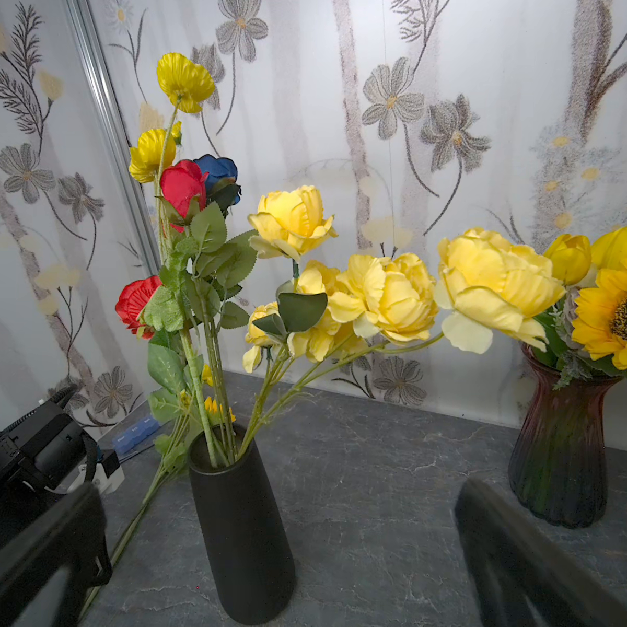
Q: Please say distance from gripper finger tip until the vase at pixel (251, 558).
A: About 34.1 centimeters
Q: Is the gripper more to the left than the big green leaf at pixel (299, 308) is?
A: Yes
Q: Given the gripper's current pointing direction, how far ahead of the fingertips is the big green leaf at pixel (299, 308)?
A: About 13.8 centimeters
